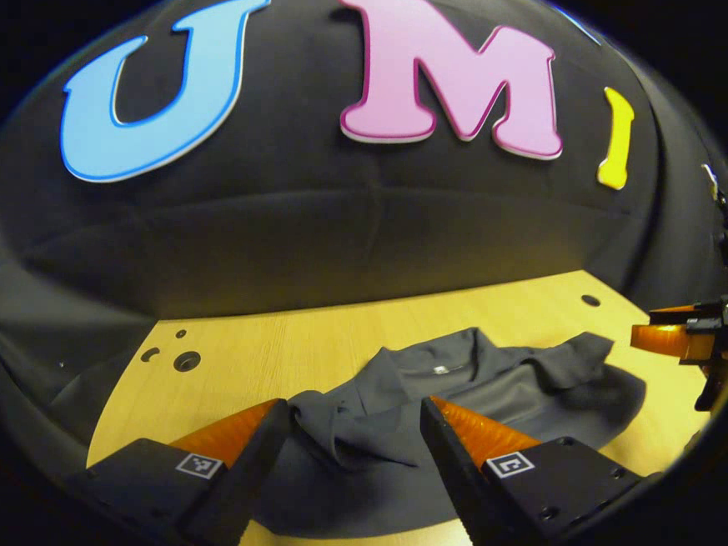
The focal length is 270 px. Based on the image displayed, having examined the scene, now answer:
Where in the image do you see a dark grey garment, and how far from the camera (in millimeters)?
(480, 388), 281 millimeters

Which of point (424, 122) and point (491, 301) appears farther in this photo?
point (491, 301)

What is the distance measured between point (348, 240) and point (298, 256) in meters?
0.08

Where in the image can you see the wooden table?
(288, 346)

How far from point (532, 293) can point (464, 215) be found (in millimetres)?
271

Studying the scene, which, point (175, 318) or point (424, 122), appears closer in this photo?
point (424, 122)

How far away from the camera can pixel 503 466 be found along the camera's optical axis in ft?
0.19

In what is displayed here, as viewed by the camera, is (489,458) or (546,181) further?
(546,181)

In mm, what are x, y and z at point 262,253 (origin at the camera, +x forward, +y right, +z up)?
(368, -148, 33)

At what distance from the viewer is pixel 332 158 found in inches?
11.82

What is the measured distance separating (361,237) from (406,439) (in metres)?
0.30

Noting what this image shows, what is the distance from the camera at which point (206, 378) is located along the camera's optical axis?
319 millimetres

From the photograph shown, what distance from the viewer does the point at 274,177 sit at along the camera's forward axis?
0.30 meters

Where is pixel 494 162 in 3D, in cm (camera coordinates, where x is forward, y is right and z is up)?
(33.6, 19.5, 19.0)

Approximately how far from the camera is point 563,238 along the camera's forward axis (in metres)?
0.47

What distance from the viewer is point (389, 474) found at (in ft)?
0.63

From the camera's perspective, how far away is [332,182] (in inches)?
12.61

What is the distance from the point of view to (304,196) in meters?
0.32

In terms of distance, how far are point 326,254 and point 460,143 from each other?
27.0 cm
